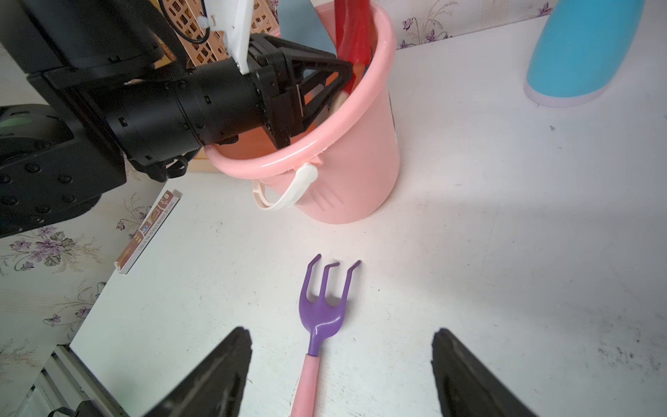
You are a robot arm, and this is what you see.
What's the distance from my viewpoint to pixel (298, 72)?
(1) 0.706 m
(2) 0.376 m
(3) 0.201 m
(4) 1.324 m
(3) 0.201 m
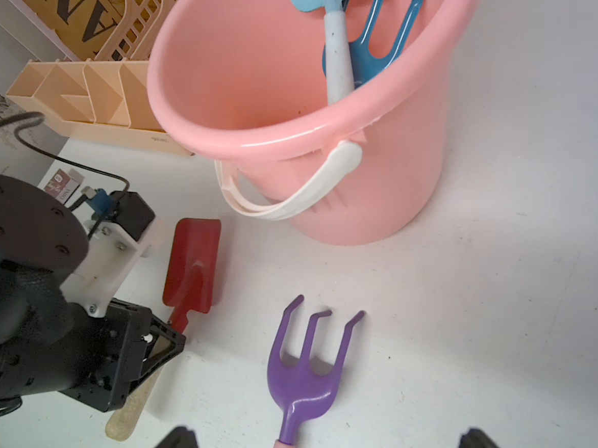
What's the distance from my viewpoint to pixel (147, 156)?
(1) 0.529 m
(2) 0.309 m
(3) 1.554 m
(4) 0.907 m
(1) 0.529 m
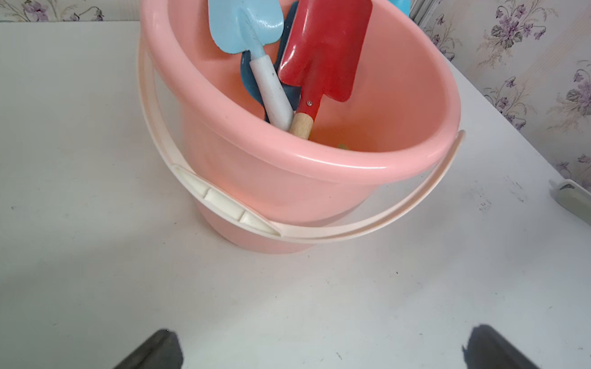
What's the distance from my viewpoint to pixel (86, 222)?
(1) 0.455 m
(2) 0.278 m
(2) 0.278 m
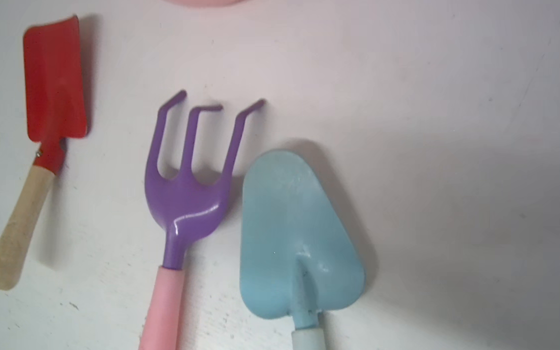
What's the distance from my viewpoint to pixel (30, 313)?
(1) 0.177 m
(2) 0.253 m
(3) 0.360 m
(2) 0.253 m
